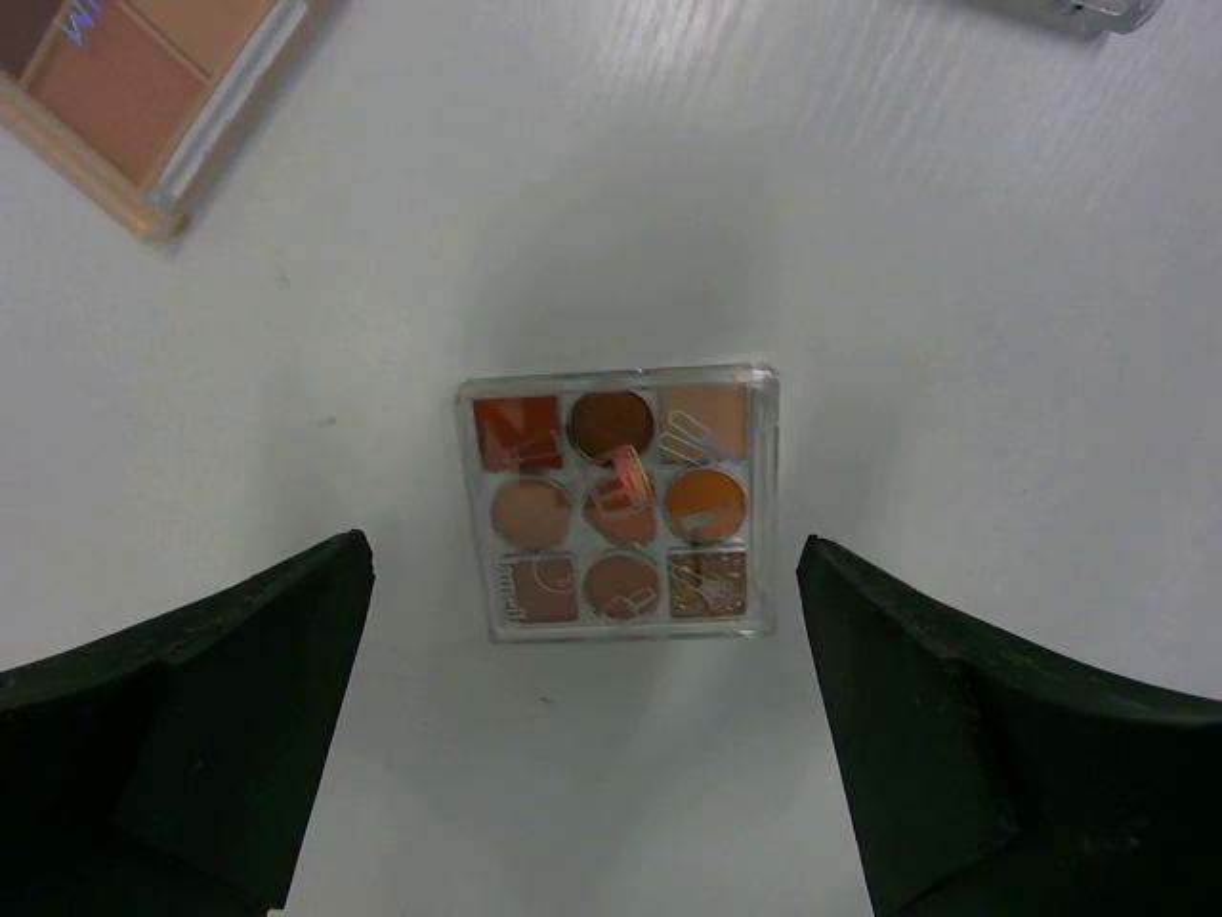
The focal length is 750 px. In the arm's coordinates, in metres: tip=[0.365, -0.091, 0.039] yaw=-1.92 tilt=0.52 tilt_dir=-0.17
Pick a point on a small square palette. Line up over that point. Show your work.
Small square palette: at (621, 488)
Going straight down, the gripper lands at: (601, 496)
Gap right in the picture ≈ 0.005 m
Gap up in the picture ≈ 0.002 m
Picture right, in the arm's axes = (cos(yaw), sin(yaw)) = (cos(-1.92), sin(-1.92)) = (-0.342, -0.940)
Picture up, in the arm's axes = (-sin(yaw), cos(yaw)) = (0.940, -0.342)
Move = gap right * picture right + gap up * picture up = 0.005 * (-0.342, -0.940) + 0.002 * (0.940, -0.342) = (0.000, -0.005) m
Target = tip + move = (0.365, -0.091) + (0.000, -0.005) = (0.365, -0.096) m
Length of the move = sqrt(0.000^2 + (-0.005)^2) = 0.005 m
Lined up to begin with (within 0.02 m)? 0.005 < 0.02, so yes
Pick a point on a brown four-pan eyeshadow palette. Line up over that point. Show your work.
Brown four-pan eyeshadow palette: at (134, 94)
Going straight down, the gripper lands at: (601, 496)
Gap right in the picture ≈ -0.090 m
Gap up in the picture ≈ 0.086 m
Picture right, in the arm's axes = (cos(yaw), sin(yaw)) = (cos(-1.92), sin(-1.92)) = (-0.342, -0.940)
Picture up, in the arm's axes = (-sin(yaw), cos(yaw)) = (0.940, -0.342)
Move = gap right * picture right + gap up * picture up = -0.090 * (-0.342, -0.940) + 0.086 * (0.940, -0.342) = (0.112, 0.055) m
Target = tip + move = (0.365, -0.091) + (0.112, 0.055) = (0.477, -0.036) m
Length of the move = sqrt(0.112^2 + 0.055^2) = 0.125 m
Lined up to begin with (within 0.02 m)? 0.125 >= 0.02, so no
